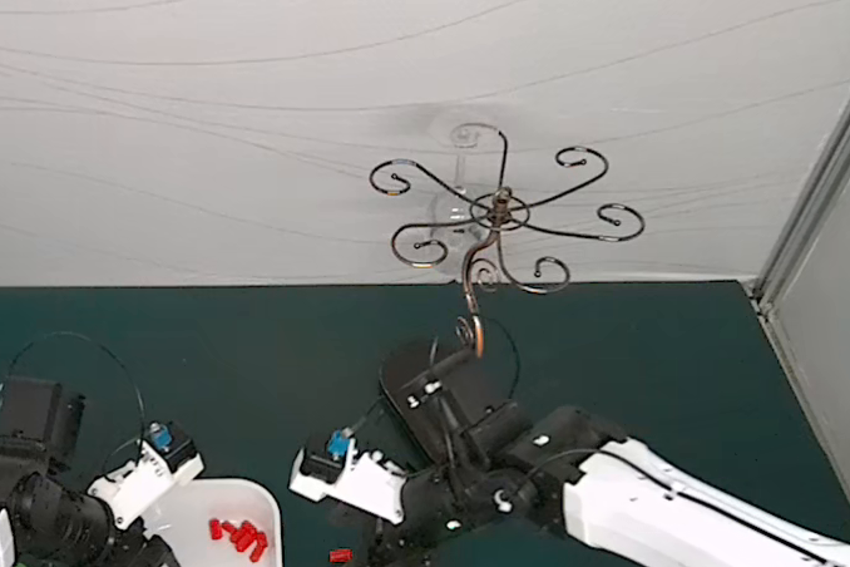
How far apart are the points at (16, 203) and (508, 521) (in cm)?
79.6
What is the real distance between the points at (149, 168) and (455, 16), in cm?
39.7
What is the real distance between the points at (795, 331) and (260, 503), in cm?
79.1
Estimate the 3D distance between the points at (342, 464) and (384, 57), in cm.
52.3
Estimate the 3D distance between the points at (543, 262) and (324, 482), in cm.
27.2
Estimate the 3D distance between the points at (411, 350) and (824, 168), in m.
0.540
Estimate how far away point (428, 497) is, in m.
0.743
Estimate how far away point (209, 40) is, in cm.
98.4
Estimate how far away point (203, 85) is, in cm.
103.3
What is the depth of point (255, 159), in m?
1.116
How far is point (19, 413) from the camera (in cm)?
68.1
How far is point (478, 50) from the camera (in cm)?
99.3
